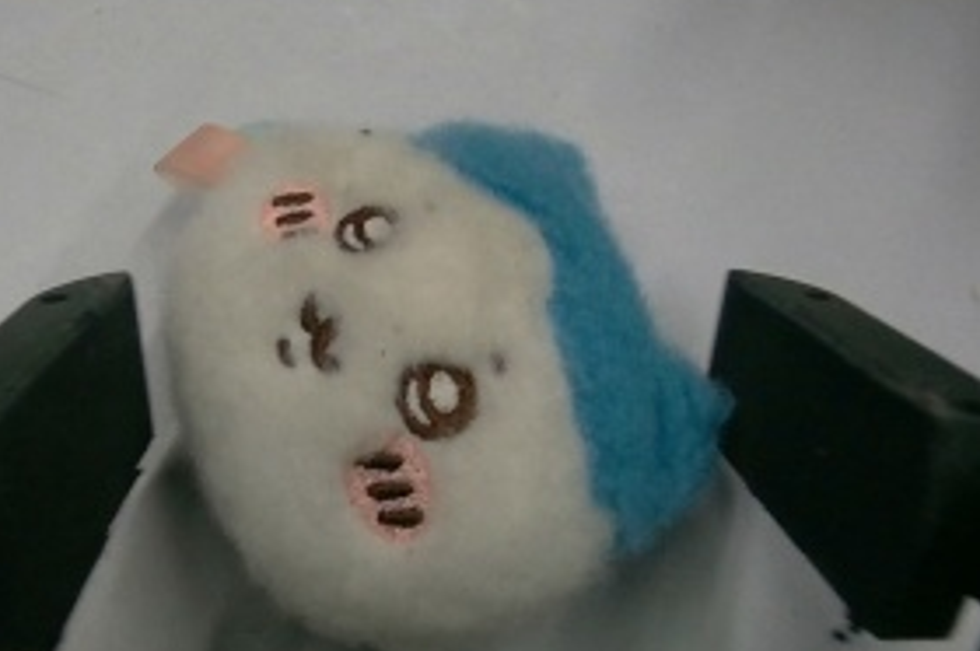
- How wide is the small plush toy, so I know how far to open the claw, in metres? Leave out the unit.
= 0.052
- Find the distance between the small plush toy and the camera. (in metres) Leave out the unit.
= 0.076
